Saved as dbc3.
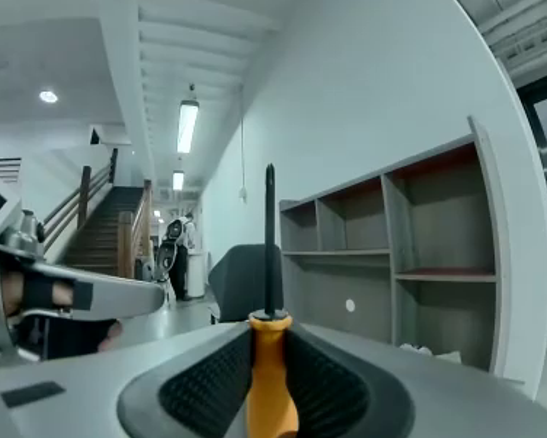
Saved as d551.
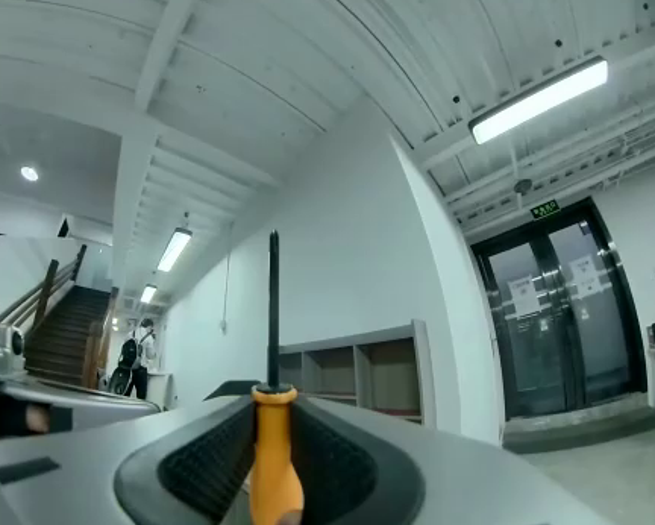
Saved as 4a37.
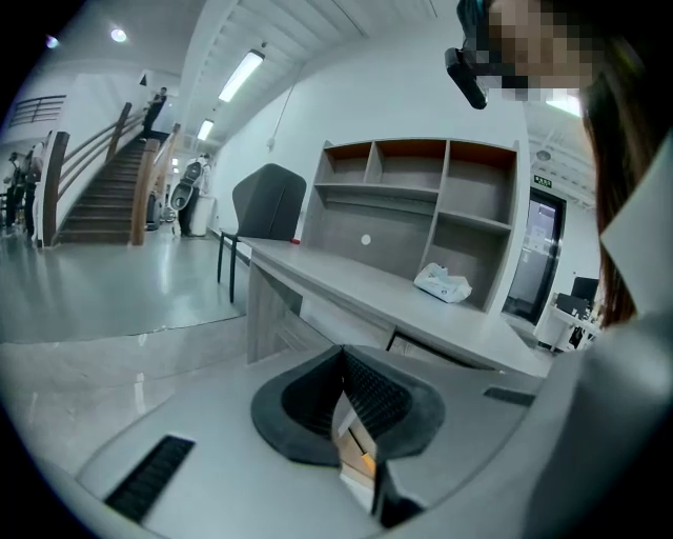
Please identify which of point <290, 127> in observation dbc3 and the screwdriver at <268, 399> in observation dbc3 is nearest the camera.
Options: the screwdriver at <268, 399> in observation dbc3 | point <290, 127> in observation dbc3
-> the screwdriver at <268, 399> in observation dbc3
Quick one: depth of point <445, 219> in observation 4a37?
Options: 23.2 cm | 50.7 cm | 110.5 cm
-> 50.7 cm
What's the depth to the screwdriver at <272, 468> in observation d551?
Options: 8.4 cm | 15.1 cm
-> 8.4 cm
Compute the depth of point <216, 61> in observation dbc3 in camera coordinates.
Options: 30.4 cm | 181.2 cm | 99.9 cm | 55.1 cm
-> 181.2 cm
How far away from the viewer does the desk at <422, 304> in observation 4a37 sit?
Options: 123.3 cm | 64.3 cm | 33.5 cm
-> 33.5 cm
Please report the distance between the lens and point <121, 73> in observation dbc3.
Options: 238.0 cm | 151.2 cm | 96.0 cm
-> 151.2 cm
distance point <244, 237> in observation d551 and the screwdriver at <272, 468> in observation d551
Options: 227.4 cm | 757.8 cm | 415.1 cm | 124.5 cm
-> 227.4 cm
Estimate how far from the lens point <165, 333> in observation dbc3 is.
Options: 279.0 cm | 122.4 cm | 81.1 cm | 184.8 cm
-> 184.8 cm
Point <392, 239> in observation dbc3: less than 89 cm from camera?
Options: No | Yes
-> Yes
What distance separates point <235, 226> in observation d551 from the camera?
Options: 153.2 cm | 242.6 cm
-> 242.6 cm
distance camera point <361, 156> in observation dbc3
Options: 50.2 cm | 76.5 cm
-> 76.5 cm
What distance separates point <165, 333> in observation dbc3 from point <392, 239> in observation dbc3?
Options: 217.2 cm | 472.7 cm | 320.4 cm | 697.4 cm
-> 217.2 cm
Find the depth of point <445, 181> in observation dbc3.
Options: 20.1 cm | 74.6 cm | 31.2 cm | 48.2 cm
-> 48.2 cm
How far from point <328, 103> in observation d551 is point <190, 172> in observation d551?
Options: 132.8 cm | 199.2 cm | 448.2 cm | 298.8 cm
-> 132.8 cm
